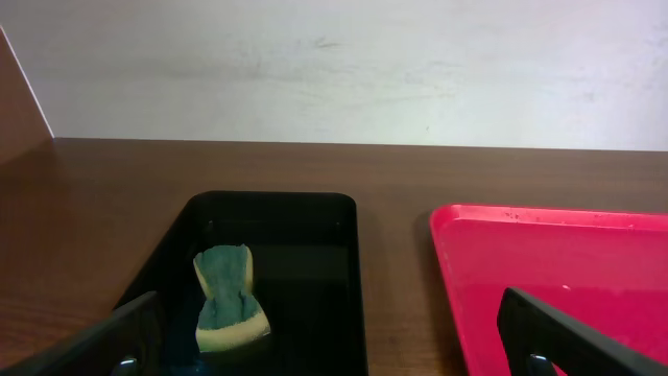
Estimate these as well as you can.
range to the spot at pixel (343, 168)	21.1 inches.
depth reading for the spot at pixel (522, 57)	21.1 inches.
the spot at pixel (422, 186) distance to camera	19.3 inches.
